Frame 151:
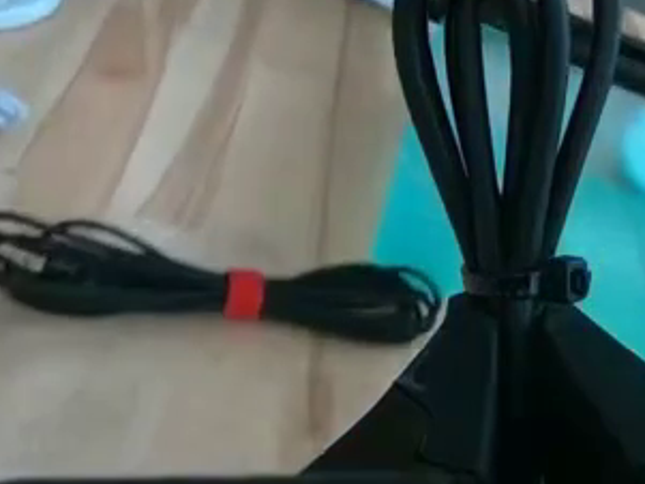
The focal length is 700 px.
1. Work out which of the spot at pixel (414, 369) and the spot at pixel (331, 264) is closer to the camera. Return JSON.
{"result": "spot at pixel (414, 369)"}
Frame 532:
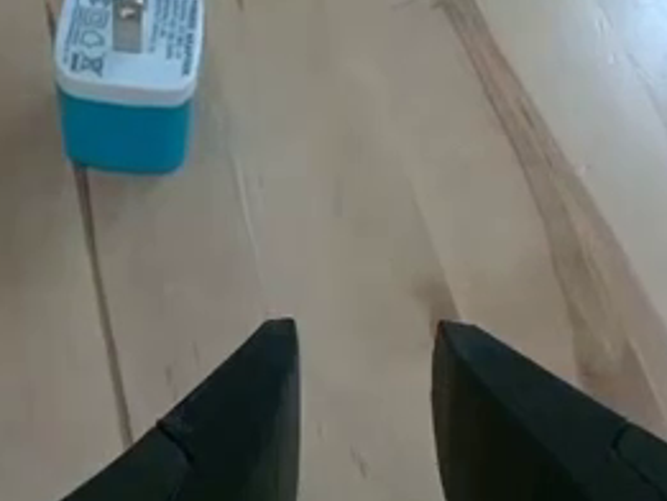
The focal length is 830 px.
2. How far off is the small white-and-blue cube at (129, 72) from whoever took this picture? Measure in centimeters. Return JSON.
{"result_cm": 18.2}
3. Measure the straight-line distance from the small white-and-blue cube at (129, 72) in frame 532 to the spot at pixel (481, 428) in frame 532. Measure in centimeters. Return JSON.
{"result_cm": 12.4}
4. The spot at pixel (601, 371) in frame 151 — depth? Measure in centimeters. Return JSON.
{"result_cm": 7.6}
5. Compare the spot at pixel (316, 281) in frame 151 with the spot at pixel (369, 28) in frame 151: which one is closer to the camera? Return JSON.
{"result": "spot at pixel (316, 281) in frame 151"}
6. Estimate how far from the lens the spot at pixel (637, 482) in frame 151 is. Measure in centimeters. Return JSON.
{"result_cm": 5.8}
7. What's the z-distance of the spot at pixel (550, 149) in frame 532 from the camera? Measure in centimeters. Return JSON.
{"result_cm": 24.7}
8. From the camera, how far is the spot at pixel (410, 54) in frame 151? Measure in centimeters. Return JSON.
{"result_cm": 10.3}
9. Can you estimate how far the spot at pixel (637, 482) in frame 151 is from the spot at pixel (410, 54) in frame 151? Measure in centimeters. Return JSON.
{"result_cm": 6.8}
